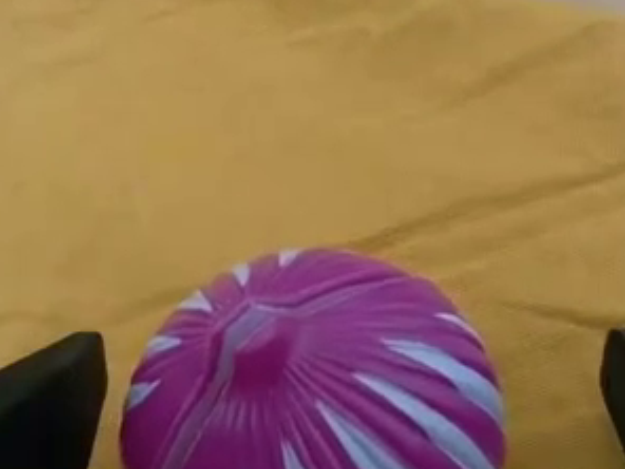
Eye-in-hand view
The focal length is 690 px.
Distance of the spot at 153,9 from the lens? (in centimetres)
It's roughly 20.9 cm from the lens.

Find the distance between the magenta striped ball seen at 315,429 and the camera. (in centimetres)
Around 8.4 cm.

Compute the depth of the spot at 448,379 in camera coordinates. (in centimetres)
Somewhere near 8.9 cm.

distance camera the spot at 231,205
(in centimetres)
The spot at 231,205 sits about 15.3 cm away.

Relative to the camera, is the spot at 5,121 nearer than the spot at 499,62?
no

What's the distance to the spot at 345,413 from the camera position? (in centimetres)
Approximately 8.5 cm.

What's the range from the camera to the spot at 351,353? (in centimetres)
8.9 cm from the camera.

